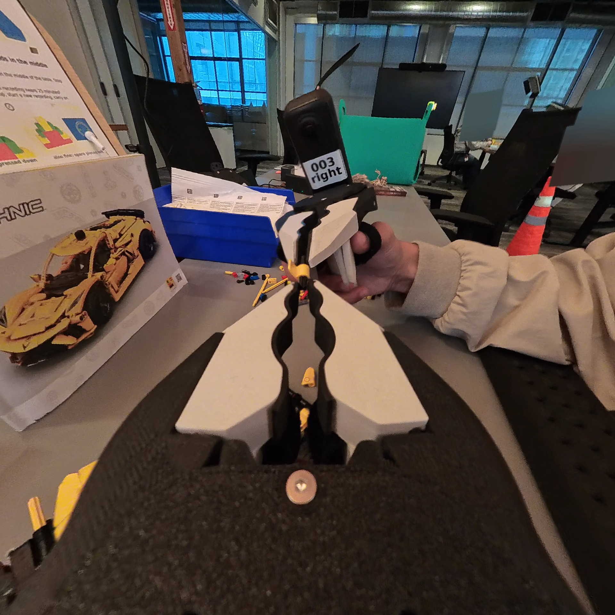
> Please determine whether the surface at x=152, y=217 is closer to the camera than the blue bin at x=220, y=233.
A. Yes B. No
A.
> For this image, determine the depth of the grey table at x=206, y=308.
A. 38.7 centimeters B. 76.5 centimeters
A.
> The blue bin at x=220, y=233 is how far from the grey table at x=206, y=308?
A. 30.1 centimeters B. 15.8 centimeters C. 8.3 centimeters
B.
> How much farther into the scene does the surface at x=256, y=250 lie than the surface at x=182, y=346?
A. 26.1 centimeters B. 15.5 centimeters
B.
